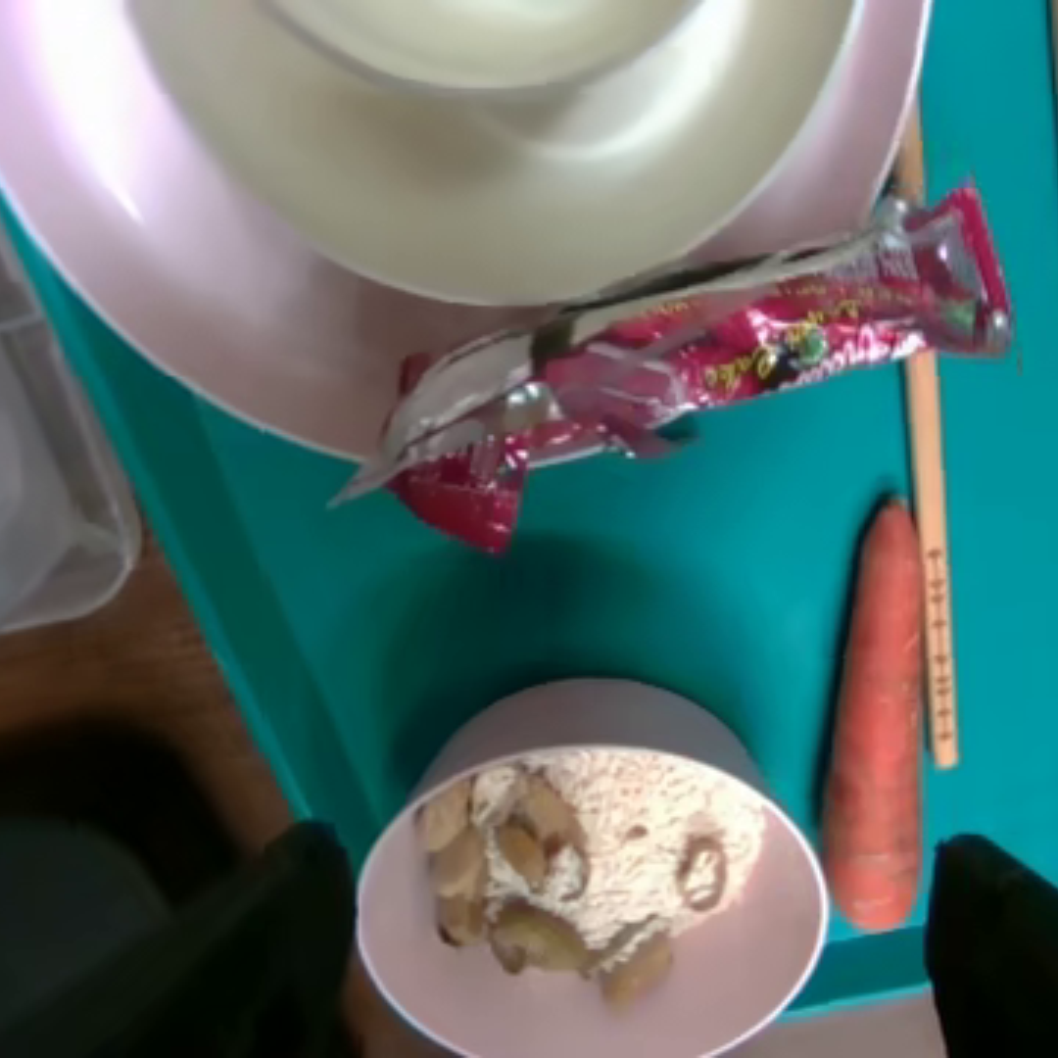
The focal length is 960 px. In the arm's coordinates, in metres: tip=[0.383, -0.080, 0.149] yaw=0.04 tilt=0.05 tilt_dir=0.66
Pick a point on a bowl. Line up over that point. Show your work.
Bowl: pixel (533, 1015)
Spot straight below the gripper: (613, 418)
Offset right in the picture ≈ -0.025 m
Offset up in the picture ≈ -0.169 m
Picture right, in the arm's axes = (cos(yaw), sin(yaw)) = (cos(0.04), sin(0.04)) = (0.999, 0.040)
Picture up, in the arm's axes = (-sin(yaw), cos(yaw)) = (-0.040, 0.999)
Move = offset right × picture right + offset up × picture up = -0.025 × (0.999, 0.040) + (-0.169) × (-0.040, 0.999) = (-0.018, -0.170) m
New position = tip + move = (0.383, -0.080) + (-0.018, -0.170) = (0.365, -0.250) m
Distance to move = √((-0.018)² + (-0.170)²) = 0.171 m
Lined up before moving (within 0.02 m)? 0.171 ≥ 0.02, so no
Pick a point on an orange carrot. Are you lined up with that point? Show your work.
Orange carrot: pixel (871, 794)
Spot straight below the gripper: (613, 418)
Offset right in the picture ≈ 0.068 m
Offset up in the picture ≈ -0.100 m
Picture right, in the arm's axes = (cos(yaw), sin(yaw)) = (cos(0.04), sin(0.04)) = (0.999, 0.040)
Picture up, in the arm's axes = (-sin(yaw), cos(yaw)) = (-0.040, 0.999)
Move = offset right × picture right + offset up × picture up = 0.068 × (0.999, 0.040) + (-0.100) × (-0.040, 0.999) = (0.072, -0.097) m
New position = tip + move = (0.383, -0.080) + (0.072, -0.097) = (0.455, -0.177) m
Distance to move = √(0.072² + (-0.097)²) = 0.121 m
Lined up (within 0.02 m)? 0.121 ≥ 0.02, so no
